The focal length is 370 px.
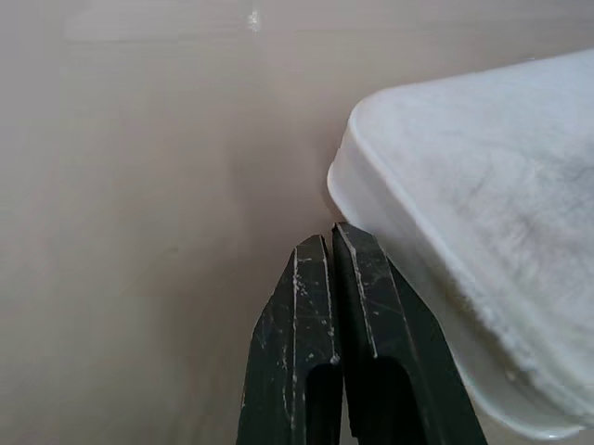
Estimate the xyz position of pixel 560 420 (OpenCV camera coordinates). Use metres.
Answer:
(0.047, 0.035, 0.065)

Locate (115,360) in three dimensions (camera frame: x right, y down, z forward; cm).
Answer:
(-4.2, 3.2, 8.4)

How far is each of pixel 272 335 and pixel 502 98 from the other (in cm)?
10.8

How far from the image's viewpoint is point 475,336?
0.071 m

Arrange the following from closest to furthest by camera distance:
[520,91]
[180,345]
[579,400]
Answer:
[579,400]
[180,345]
[520,91]

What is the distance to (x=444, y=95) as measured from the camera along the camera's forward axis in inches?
4.46

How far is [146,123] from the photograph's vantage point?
0.401ft

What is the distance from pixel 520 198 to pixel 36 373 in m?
0.123

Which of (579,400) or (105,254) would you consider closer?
(579,400)

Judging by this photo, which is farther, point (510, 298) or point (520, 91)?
point (520, 91)

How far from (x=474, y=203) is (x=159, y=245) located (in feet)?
0.267

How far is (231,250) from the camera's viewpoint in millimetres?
102

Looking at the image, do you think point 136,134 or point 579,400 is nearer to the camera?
point 579,400

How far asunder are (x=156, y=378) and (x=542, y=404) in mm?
78

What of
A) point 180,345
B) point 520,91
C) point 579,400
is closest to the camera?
point 579,400

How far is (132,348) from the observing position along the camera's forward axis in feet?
0.280

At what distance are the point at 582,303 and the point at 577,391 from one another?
0.020 meters

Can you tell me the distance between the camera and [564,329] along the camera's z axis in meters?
0.069

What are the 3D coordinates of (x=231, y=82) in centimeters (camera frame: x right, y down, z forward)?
(-2.5, -5.4, 13.9)

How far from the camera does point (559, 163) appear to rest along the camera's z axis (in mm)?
105

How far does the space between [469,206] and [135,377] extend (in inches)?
3.36

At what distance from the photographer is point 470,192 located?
87 mm

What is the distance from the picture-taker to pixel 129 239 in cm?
10.0
